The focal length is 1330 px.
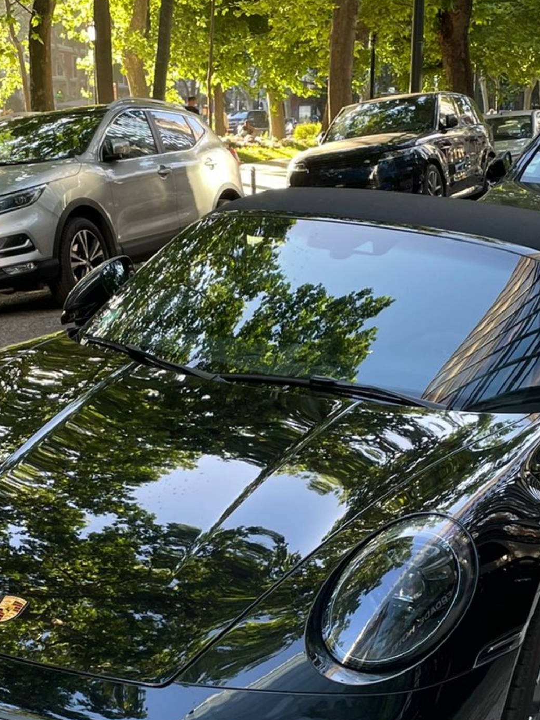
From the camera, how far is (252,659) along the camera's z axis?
253 centimetres

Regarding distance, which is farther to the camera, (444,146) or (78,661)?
(444,146)

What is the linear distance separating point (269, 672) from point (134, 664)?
0.86ft

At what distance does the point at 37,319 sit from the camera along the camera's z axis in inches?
449

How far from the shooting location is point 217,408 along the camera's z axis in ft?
11.6

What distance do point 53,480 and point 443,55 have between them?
88.8 feet

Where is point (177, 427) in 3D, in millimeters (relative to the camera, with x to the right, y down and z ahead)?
(-240, 175, 3439)

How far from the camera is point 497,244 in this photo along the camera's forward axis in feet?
13.4

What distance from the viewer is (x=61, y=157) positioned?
12.1 meters

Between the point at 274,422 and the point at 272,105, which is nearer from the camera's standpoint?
the point at 274,422

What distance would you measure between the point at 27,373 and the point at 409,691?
70.4 inches

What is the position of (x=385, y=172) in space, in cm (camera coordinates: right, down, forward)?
(135, -217, 1625)

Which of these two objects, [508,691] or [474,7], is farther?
[474,7]

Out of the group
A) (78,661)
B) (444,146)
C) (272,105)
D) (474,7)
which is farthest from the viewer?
(272,105)

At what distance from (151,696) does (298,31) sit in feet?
117

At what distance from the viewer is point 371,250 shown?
4118mm

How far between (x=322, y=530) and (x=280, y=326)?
1.10 m

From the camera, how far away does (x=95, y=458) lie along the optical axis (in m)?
3.27

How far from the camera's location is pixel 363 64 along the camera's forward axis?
4650 centimetres

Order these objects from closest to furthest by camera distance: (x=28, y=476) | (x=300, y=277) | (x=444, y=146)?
(x=28, y=476) < (x=300, y=277) < (x=444, y=146)

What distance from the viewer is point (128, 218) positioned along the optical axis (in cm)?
1218

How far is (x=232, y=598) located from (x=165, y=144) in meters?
10.7

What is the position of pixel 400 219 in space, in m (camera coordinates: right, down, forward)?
(0.40, -0.43, 4.25)
